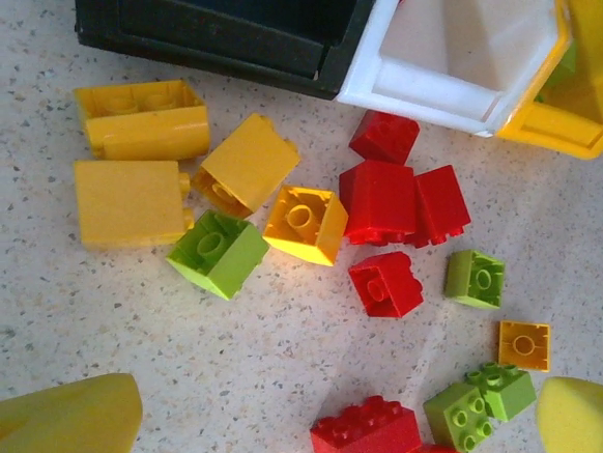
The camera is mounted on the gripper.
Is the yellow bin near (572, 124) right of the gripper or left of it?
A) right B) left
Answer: A) right
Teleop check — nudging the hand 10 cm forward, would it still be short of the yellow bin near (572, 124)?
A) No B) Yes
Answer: B) Yes
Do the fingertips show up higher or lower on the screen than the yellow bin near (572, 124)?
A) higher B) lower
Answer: B) lower
